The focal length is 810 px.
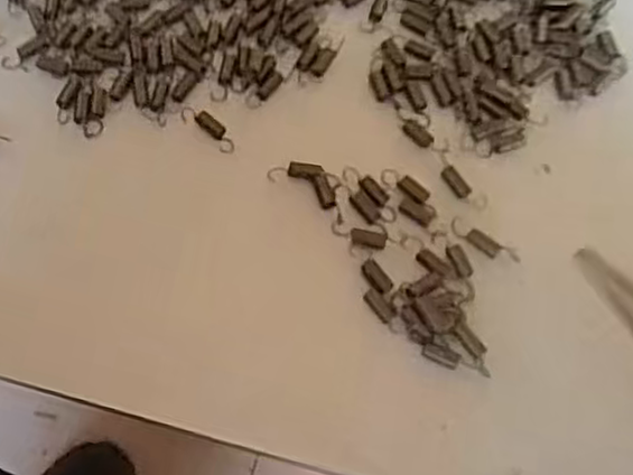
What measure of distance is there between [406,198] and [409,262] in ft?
0.116

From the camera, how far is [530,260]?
1.369 feet

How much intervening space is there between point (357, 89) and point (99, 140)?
0.141 meters

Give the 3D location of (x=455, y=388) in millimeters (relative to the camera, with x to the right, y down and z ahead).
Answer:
(62, 68, 386)

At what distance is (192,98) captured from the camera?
42.5 cm

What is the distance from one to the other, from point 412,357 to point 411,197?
0.081 metres

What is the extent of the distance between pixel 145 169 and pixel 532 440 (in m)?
0.222

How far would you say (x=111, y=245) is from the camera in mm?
403

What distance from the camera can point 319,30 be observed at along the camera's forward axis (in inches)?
17.80

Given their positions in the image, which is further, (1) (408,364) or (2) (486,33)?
(2) (486,33)

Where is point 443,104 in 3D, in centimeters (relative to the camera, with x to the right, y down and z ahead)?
(6.7, -7.2, 44.6)

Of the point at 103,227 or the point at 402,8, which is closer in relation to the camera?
the point at 103,227

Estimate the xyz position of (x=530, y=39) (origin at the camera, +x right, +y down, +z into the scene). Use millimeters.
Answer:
(117, -111, 467)

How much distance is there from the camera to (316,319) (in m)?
0.402

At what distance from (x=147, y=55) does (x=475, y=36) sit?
7.21 inches

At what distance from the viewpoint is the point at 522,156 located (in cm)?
44.0

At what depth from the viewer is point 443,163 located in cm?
43.1

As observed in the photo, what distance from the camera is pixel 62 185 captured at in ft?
1.310

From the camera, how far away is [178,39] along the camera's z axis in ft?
1.429

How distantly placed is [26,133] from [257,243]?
132mm
